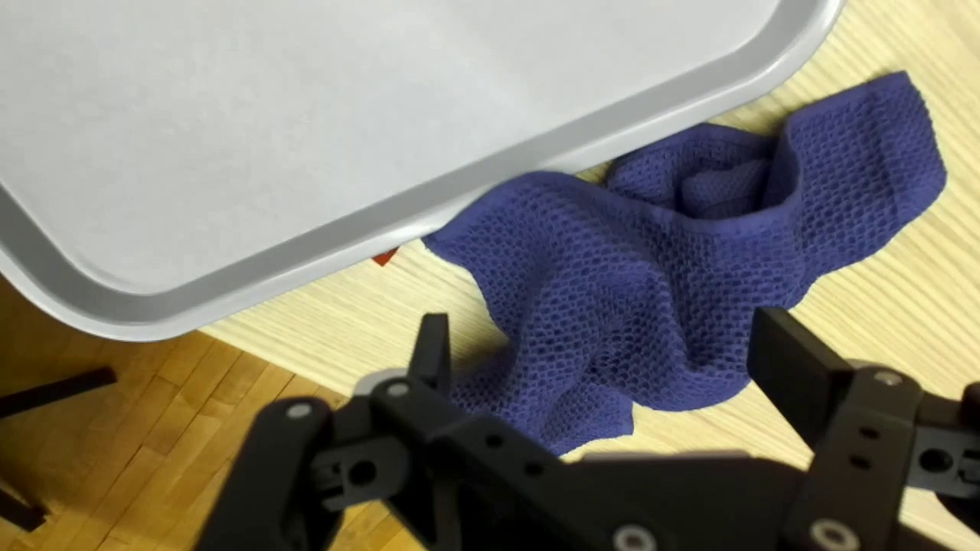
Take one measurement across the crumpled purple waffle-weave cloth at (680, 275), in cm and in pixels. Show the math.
Physical size ≈ 21.2 cm
Edges: (499, 327), (930, 205)
Size in the image = √((930 - 499)² + (327 - 205)²) = 448 px
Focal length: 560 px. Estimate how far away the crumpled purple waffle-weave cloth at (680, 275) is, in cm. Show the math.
Depth = focal length × physical size / size in the image = 560 × 21.2 / 448 = 26.5 cm
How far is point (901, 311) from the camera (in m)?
0.33
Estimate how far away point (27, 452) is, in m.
1.29
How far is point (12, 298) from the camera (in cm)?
110.8
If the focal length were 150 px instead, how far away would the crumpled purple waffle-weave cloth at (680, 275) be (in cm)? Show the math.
Depth = focal length × physical size / size in the image = 150 × 21.2 / 448 = 7.1 cm
